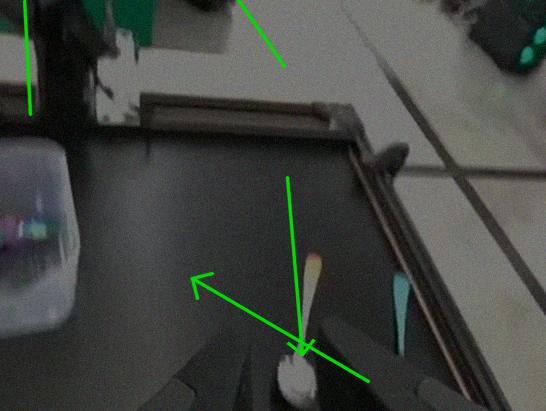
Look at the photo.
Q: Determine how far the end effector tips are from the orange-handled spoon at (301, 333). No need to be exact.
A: 0.34 m
